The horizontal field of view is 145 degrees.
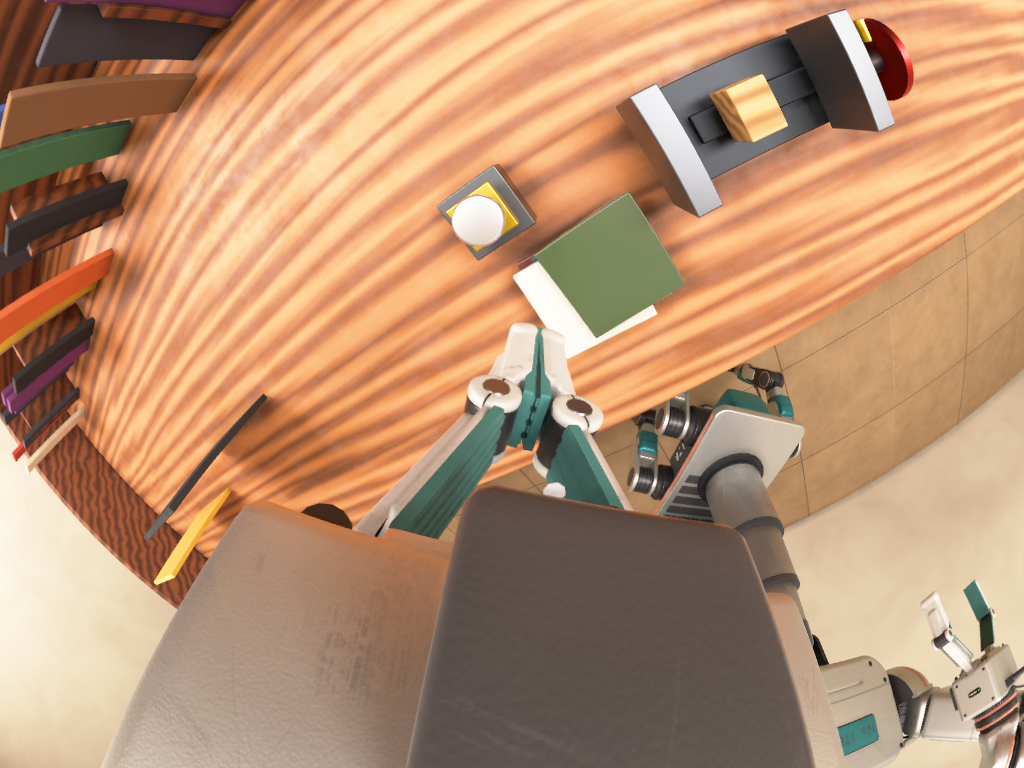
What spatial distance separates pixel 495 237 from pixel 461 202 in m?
0.049

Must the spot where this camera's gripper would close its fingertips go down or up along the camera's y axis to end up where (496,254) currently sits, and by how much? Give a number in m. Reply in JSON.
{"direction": "up", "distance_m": 0.152}

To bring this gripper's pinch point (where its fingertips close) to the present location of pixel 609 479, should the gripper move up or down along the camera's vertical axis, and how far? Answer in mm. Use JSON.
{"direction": "down", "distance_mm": 33}

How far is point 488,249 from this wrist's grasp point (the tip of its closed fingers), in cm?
30.3

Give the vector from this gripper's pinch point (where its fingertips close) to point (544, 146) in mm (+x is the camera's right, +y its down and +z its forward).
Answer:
(29, -262, 234)

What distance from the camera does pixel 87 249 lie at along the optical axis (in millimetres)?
504

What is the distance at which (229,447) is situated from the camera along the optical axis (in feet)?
2.474

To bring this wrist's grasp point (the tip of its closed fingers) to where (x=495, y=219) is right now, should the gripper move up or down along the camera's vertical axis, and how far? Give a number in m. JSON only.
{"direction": "up", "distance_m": 0.152}

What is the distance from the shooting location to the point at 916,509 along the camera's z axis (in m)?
1.344

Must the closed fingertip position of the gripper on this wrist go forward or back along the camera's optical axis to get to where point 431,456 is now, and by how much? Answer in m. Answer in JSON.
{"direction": "back", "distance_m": 0.070}

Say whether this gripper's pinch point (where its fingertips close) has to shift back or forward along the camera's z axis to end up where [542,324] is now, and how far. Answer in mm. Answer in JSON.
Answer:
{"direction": "forward", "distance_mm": 358}

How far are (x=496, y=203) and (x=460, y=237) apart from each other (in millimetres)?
50

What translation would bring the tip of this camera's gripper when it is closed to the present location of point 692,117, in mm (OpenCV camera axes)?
(184, -276, 166)

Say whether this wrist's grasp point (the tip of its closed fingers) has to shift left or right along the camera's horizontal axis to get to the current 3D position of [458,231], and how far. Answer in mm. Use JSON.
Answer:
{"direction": "left", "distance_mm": 62}

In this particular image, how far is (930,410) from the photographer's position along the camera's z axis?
4.496 ft

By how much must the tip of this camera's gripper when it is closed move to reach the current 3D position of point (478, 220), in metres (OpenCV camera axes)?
(-0.041, -0.152, 0.202)

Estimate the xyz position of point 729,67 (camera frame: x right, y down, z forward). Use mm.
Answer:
(240, -349, 305)

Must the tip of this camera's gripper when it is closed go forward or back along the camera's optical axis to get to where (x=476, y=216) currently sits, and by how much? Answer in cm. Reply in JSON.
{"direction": "forward", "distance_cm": 20.0}

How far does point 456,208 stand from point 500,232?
1.96 inches

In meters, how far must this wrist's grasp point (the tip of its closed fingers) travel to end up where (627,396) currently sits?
0.438
